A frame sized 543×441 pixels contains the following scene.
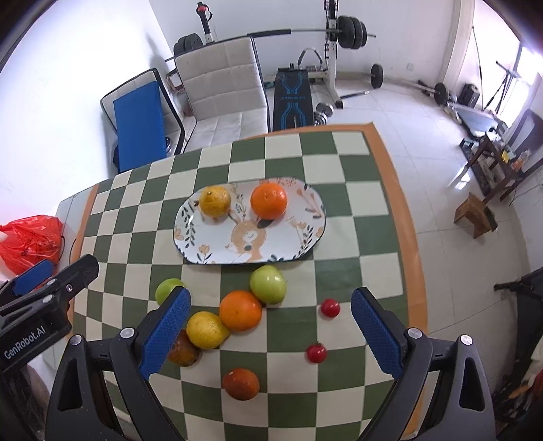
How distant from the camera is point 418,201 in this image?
3.603ft

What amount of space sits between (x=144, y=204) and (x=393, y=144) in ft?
5.32

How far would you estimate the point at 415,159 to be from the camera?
1.22m

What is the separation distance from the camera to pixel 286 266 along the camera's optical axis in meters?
0.34

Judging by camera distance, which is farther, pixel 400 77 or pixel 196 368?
pixel 400 77

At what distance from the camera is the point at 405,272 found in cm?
30.3

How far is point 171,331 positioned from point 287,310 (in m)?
0.25

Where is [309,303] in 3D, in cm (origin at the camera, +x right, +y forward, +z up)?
(6.3, 31.3, -11.6)

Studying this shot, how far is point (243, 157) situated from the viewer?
17.50 inches

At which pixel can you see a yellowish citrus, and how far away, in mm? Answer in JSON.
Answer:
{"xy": [214, 201], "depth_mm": 343}

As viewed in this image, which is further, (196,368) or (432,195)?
(432,195)

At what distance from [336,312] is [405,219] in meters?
0.22

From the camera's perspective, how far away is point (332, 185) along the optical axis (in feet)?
1.27

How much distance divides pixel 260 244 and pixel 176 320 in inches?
10.45

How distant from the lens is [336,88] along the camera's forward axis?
1655 mm

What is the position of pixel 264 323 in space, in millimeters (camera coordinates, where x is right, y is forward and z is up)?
(-9, 310, -148)

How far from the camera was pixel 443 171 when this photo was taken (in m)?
1.16

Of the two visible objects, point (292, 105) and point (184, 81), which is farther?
point (292, 105)
